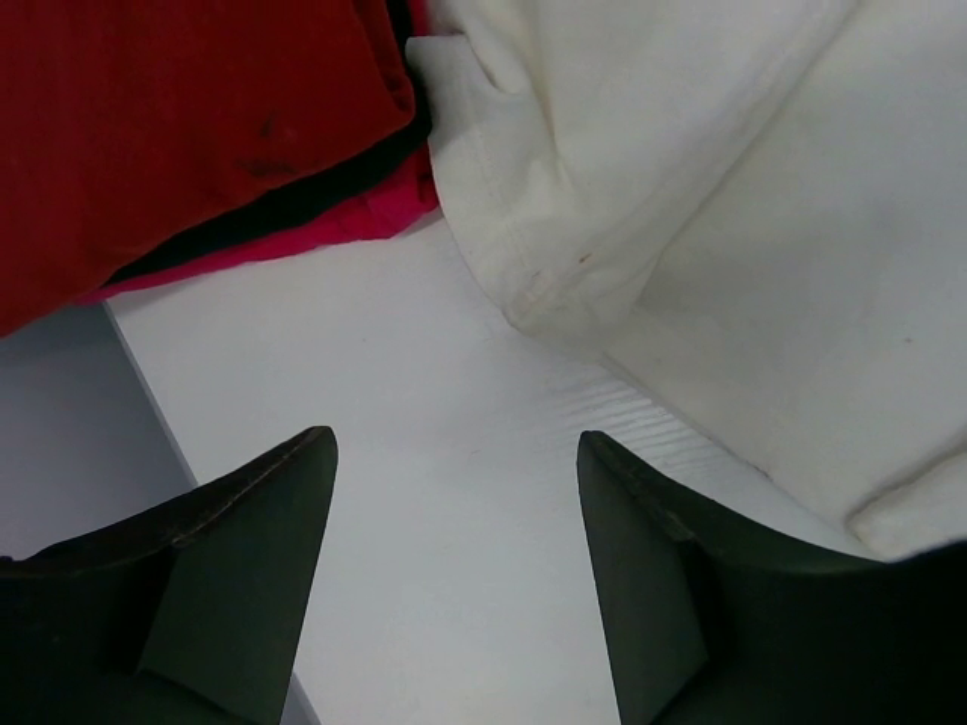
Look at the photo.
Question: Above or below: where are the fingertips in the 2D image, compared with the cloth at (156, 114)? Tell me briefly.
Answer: The fingertips appear below the cloth at (156, 114) in the 2D image.

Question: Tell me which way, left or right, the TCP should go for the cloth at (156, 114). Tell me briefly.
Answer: Pretty sure it's left.

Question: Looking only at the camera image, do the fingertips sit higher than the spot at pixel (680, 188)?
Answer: No.

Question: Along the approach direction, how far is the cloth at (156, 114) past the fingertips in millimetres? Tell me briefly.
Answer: Around 70mm forward.

